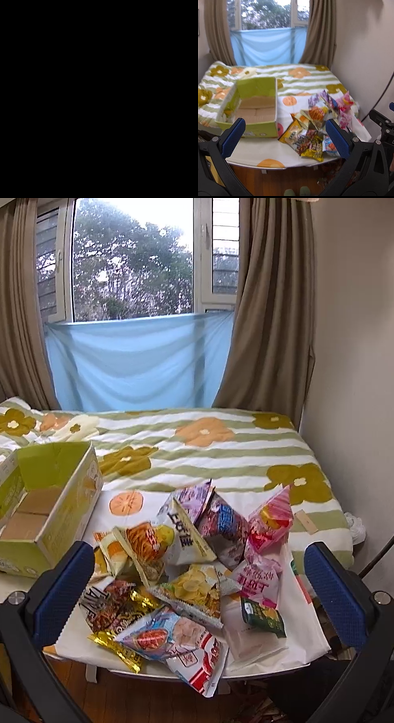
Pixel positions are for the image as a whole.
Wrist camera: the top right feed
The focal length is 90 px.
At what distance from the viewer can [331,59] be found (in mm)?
1423

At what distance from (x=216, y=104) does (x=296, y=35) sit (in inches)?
59.71

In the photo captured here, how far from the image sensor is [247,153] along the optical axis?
0.962 ft

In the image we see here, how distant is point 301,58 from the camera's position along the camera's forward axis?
4.744 ft

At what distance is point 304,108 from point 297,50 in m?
1.35

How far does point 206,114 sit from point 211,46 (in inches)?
47.47

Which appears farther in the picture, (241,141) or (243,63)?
(243,63)

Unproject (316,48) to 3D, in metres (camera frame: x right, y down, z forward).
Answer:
(0.358, -0.786, 1.379)

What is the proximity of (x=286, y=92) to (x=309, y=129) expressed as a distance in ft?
1.99

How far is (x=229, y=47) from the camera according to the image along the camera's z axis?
1.11 meters

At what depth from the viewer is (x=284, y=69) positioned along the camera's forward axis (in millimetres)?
1236

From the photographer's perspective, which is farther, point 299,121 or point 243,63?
point 243,63

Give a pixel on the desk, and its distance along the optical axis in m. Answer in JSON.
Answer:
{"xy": [249, 153], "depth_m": 0.293}

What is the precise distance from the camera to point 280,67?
4.188 ft

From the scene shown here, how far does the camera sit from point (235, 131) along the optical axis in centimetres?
7.7

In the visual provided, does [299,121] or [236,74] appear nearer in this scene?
[299,121]

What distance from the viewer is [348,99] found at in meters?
0.47

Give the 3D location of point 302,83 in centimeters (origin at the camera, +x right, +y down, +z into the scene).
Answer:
(6.7, -16.0, 103.6)
